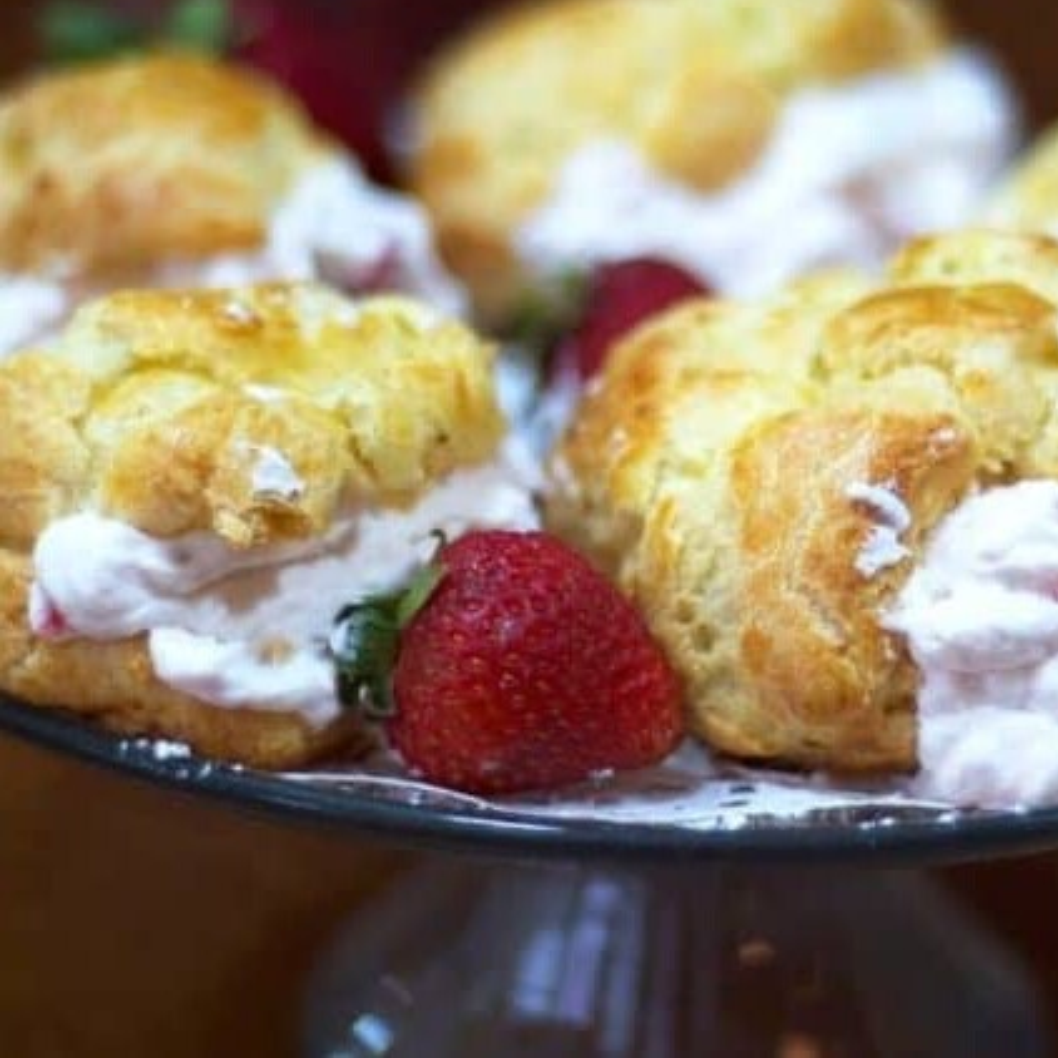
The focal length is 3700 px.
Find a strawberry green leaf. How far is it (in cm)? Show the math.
Position in the image: (377, 640)
Edge pixels: (347, 705), (427, 562)
Size in the image = √((427 − 347)² + (705 − 562)²) = 164 px
Real size ≈ 1.7 cm
Depth = focal length × real size / size in the image = 3700 × 1.7 / 164 = 38.4 cm
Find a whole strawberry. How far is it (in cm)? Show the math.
Position in the image: (512, 668)
Edge pixels: (347, 633), (680, 705)
Size in the image = √((680 − 347)² + (705 − 633)²) = 341 px
Real size ≈ 3.5 cm
Depth = focal length × real size / size in the image = 3700 × 3.5 / 341 = 38.0 cm
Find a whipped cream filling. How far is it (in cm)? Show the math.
Position in the image: (249, 592)
Edge pixels: (33, 628), (535, 522)
Size in the image = √((535 − 33)² + (628 − 522)²) = 513 px
Real size ≈ 5.3 cm
Depth = focal length × real size / size in the image = 3700 × 5.3 / 513 = 38.2 cm
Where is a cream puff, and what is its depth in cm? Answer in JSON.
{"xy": [936, 517], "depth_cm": 38.9}
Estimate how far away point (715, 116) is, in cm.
50.5
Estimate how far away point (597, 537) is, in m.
0.411
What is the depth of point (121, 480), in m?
0.385
